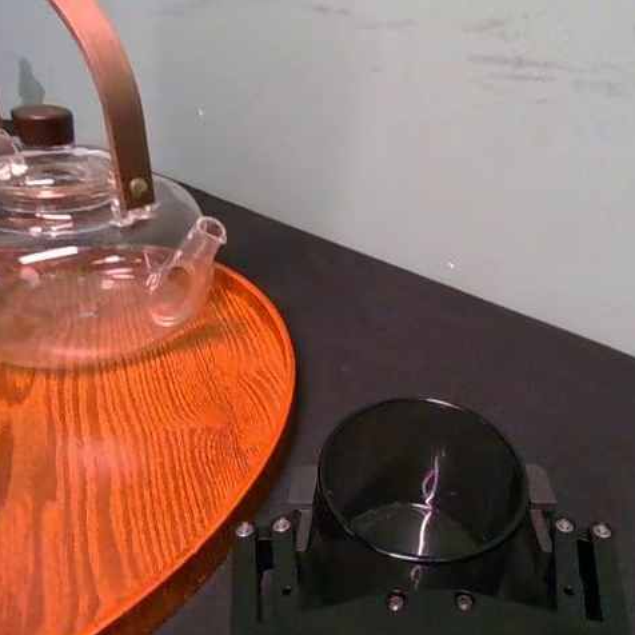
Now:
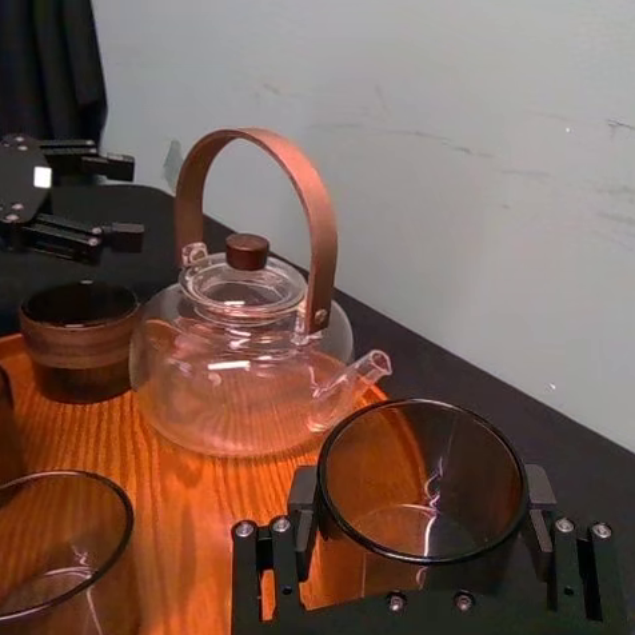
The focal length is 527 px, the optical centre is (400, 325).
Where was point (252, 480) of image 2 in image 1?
[95, 390]
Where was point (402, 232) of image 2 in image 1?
[275, 122]
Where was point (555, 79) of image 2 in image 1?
out of view
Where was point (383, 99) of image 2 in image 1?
out of view
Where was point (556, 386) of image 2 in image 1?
[454, 263]
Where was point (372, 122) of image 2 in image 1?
out of view
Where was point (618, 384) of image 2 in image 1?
[513, 250]
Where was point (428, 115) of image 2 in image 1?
out of view
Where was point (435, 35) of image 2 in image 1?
out of view
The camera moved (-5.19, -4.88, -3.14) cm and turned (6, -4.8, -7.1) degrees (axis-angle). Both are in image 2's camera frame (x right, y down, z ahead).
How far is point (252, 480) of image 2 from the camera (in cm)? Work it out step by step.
Same point in image 1: (95, 390)
Lens distortion: small
Corrected for the turn = (95, 390) rotated by (-6, 4.8, 7.1) degrees = (139, 408)
Parallax in x = 139 - 252 = -113 px
Pixels from centre = 139 - 400 = -261 px
Depth = (focal length * move right - pixels from centre * move ahead) / parallax = (527 * (-5.19) - (-261) * (-3.14)) / (-113) = (-2735.13 - 819.54) / (-113) = -3554.67 / (-113) = 31.5 cm
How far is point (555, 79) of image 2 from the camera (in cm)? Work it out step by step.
Same point in image 1: out of view, so can't triangulate
Depth by eye ~ 38.5 cm
